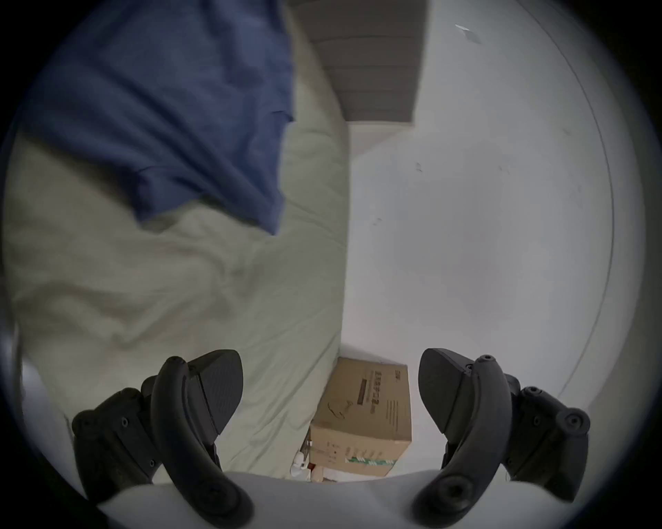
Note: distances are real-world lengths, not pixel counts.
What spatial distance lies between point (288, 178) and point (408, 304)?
1.03 meters

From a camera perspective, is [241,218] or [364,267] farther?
[364,267]

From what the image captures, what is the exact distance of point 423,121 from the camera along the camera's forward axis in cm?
84.1

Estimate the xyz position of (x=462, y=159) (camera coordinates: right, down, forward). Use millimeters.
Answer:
(729, -591, 831)

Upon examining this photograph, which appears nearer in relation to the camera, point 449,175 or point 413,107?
point 413,107

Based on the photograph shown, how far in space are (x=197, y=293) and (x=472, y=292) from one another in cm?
126.3

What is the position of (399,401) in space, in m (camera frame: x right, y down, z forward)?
(0.379, 0.760, 0.878)

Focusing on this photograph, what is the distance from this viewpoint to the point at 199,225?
0.16 meters

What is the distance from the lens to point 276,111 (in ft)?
0.70

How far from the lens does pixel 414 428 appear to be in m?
1.22

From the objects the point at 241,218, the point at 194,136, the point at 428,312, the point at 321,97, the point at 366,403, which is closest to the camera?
the point at 194,136

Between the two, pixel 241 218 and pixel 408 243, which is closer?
pixel 241 218

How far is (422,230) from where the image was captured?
3.268ft

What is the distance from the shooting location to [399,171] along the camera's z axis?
0.96 m

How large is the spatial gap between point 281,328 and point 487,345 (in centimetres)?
135.8

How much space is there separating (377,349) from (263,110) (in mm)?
1341

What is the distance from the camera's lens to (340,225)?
2.286 ft

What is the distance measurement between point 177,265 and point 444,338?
53.05 inches

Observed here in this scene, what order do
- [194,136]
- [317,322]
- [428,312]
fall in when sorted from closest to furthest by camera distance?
[194,136], [317,322], [428,312]

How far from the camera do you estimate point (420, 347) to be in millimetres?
1124

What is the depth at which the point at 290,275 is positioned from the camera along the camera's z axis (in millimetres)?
375

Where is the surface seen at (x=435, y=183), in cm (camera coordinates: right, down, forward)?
(56.9, -44.8, 91.5)

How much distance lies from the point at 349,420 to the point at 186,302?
95.9cm
